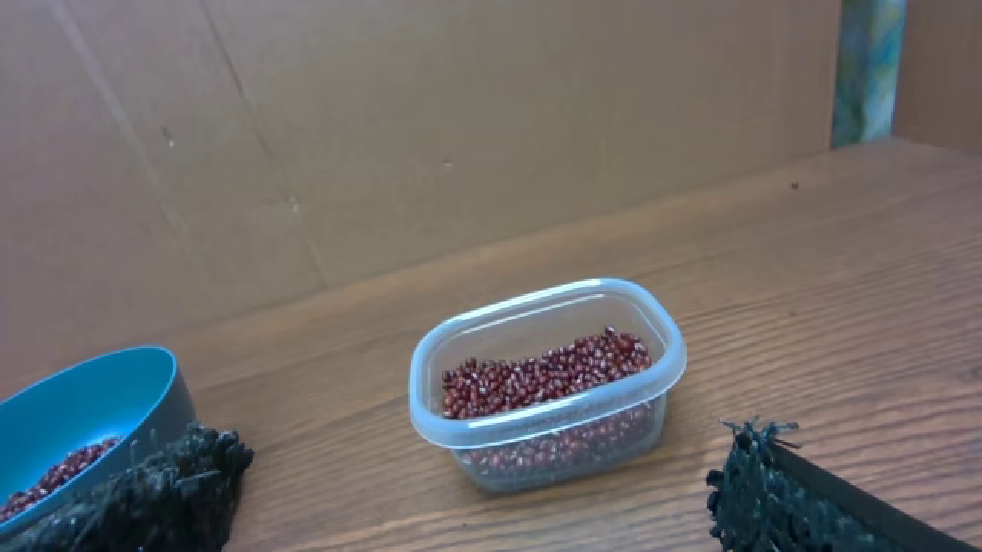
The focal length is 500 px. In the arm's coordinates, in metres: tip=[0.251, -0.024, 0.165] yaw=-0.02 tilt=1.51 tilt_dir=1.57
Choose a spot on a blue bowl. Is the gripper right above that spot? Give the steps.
Blue bowl: at (117, 396)
Spot straight below the gripper: below the image
Error right in the image ≈ -0.320 m
Error up in the image ≈ 0.218 m
Image right, in the arm's axes = (cos(yaw), sin(yaw)) = (cos(-0.02), sin(-0.02)) = (1.000, -0.020)
Image up, in the arm's axes = (-sin(yaw), cos(yaw)) = (0.020, 1.000)
Move = error right × image right + error up × image up = -0.320 × (1.000, -0.020) + 0.218 × (0.020, 1.000) = (-0.316, 0.224) m
New position = tip + move = (0.251, -0.024) + (-0.316, 0.224) = (-0.065, 0.200) m
Distance to move = √((-0.316)² + 0.224²) = 0.387 m
Lined up (within 0.02 m)? 0.387 ≥ 0.02, so no
